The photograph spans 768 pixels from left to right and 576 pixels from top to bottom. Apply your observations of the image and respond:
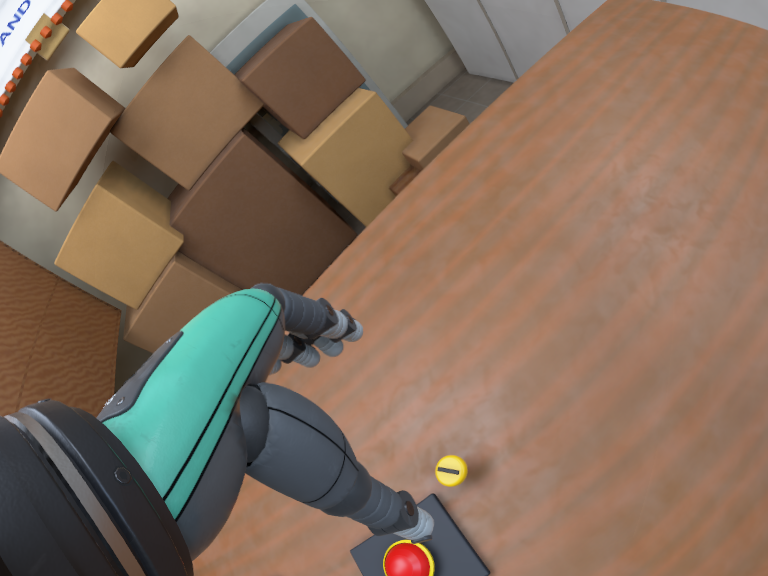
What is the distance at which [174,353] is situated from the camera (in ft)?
0.292

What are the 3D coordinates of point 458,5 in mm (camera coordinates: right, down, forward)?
(459, -1740, 1774)

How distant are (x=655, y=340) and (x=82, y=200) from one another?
276.5cm

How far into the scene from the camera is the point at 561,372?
381 millimetres

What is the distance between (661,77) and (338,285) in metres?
0.719

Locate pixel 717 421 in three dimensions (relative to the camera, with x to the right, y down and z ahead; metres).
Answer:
(0.341, 0.137, 0.249)

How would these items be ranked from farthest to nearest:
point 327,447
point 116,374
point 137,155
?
point 116,374, point 137,155, point 327,447

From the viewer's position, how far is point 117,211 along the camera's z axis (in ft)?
4.558

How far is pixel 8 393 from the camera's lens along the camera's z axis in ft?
2.556

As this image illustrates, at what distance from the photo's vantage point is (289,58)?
1.435m

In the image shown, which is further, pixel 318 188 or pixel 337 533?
pixel 318 188

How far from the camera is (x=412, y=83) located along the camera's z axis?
2.473 m

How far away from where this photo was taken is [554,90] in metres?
0.581

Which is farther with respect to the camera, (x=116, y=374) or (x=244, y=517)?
(x=116, y=374)

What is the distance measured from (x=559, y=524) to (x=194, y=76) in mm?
1974

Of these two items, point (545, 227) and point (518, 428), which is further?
point (545, 227)

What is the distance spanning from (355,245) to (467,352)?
32.3 cm

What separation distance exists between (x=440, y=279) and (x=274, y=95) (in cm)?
144.1

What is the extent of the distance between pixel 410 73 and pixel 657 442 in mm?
2773

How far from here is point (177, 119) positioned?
4.788 feet

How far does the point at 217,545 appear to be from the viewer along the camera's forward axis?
538 mm

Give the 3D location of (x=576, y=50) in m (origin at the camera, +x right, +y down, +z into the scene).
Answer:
(0.410, -0.505, 0.596)

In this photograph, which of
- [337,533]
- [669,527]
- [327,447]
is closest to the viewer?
[327,447]
